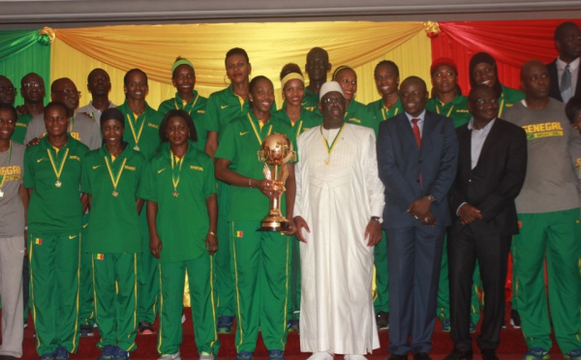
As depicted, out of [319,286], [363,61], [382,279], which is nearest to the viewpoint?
[319,286]

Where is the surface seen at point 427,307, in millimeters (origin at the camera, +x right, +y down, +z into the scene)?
(1083, 1006, 5207)

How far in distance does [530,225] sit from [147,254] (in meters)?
3.37

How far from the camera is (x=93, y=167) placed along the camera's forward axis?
5.75 metres

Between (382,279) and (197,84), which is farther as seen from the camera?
(197,84)

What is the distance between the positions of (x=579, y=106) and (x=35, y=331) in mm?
5018

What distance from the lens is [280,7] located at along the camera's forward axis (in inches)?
335

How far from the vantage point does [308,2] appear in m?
8.43

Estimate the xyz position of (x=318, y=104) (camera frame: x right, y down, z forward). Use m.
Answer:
(0.27, -0.75, 6.49)

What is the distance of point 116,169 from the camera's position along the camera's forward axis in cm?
571

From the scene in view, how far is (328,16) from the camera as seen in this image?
9.26 metres

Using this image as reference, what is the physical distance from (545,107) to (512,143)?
2.13 ft

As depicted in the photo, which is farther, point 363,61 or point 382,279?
point 363,61

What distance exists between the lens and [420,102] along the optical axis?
544 centimetres

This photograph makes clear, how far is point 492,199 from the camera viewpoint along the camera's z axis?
5.27 meters

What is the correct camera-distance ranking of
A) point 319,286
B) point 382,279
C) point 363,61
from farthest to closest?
point 363,61 → point 382,279 → point 319,286

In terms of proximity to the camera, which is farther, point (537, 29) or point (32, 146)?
point (537, 29)

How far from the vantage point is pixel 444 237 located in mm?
5465

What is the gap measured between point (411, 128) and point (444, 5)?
11.7 ft

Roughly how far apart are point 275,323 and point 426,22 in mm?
5211

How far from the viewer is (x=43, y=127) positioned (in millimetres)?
6586

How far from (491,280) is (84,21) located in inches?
256

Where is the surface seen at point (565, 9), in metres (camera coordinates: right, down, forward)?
(3.65, -2.26, 8.73)
